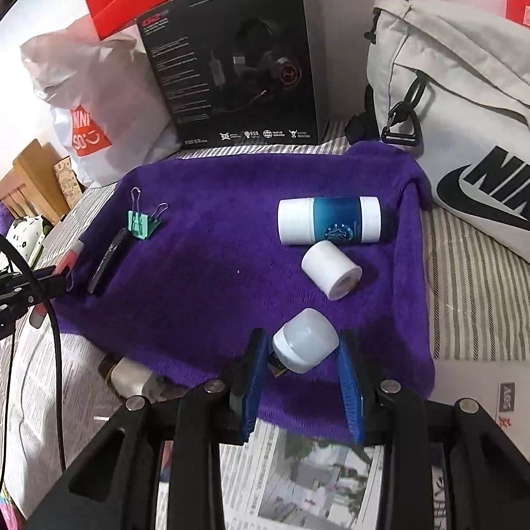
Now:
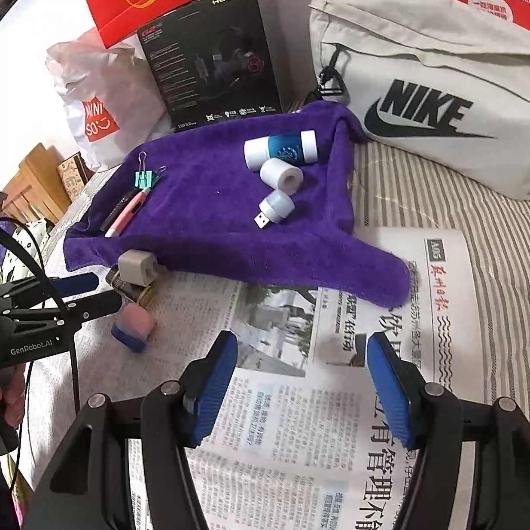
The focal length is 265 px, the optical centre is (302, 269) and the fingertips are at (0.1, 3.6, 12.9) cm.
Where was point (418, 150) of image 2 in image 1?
[494, 233]
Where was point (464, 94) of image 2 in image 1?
out of view
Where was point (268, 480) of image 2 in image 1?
out of view
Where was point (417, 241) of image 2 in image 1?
[491, 384]
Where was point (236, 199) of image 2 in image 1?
[265, 291]
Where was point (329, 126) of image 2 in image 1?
[392, 185]
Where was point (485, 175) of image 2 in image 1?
out of view
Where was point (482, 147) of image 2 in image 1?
out of view
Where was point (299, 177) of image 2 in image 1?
[356, 276]
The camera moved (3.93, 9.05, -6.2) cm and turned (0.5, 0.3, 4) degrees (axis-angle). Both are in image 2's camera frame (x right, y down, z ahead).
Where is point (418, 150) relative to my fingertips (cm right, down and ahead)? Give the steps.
In image 1: (494, 233)
Lens distortion: too large to triangulate
Estimated depth ≈ 24.9 cm
Right of the camera ≈ 12.7 cm
Down from the camera ≈ -13.1 cm
Offset = (right, down, depth) - fingertips = (12.7, -13.1, 24.9) - (0.1, 3.6, 12.9) = (12.6, -16.7, 12.0) cm
Between the fingers? no
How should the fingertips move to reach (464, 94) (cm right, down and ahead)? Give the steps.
In image 1: out of view, so can't triangulate
Estimated depth ≈ 16.7 cm
Right of the camera ≈ 14.8 cm
Down from the camera ≈ -16.0 cm
Offset = (right, down, depth) - fingertips = (14.8, -16.0, 16.7) - (0.1, 3.6, 12.9) = (14.7, -19.6, 3.8) cm
Between the fingers? no
